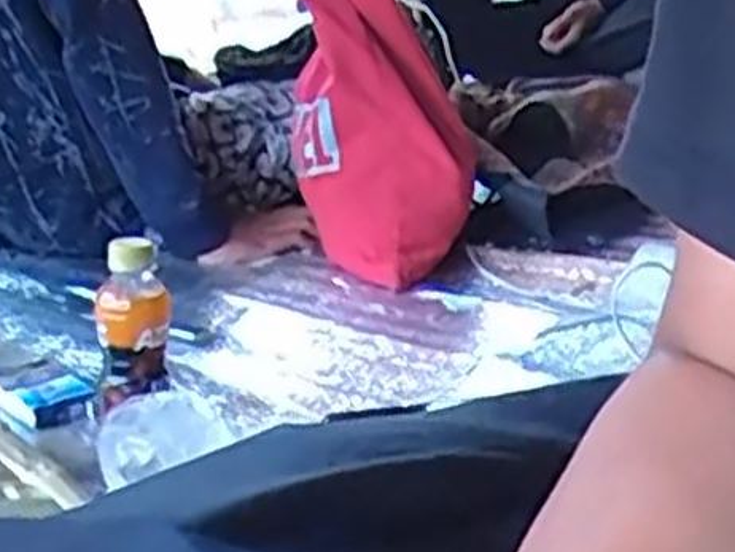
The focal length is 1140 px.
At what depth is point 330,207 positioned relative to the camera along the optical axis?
3.925 feet

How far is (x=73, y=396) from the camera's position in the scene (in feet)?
2.877

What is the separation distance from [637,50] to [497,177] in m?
0.926

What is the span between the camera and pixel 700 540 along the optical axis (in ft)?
0.941

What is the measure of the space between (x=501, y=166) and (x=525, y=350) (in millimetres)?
361

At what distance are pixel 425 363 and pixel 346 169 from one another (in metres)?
0.305

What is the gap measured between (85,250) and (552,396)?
3.140 feet

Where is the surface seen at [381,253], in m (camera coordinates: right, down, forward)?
(0.014, -0.024, 1.208)

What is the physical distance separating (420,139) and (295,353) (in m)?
0.321

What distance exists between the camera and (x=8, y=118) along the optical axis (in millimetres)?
1186

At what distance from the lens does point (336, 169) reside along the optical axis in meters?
1.209

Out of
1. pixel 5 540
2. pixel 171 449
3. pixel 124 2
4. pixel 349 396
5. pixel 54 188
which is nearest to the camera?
pixel 5 540

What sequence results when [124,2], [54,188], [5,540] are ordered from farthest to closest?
[54,188] > [124,2] > [5,540]

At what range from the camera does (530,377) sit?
913 mm

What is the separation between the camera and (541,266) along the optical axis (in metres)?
1.232

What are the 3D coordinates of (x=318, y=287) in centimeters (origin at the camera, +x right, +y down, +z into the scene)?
(-5.0, 1.2, 119.1)

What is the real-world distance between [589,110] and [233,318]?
1.902ft

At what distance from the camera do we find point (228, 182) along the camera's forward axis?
4.378 feet

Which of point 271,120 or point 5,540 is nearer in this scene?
point 5,540

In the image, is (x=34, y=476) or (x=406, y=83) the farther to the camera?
(x=406, y=83)

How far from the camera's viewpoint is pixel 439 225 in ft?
4.024

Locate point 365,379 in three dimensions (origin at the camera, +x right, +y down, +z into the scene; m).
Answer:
(-0.002, 0.085, 0.943)

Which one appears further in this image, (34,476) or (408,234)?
(408,234)
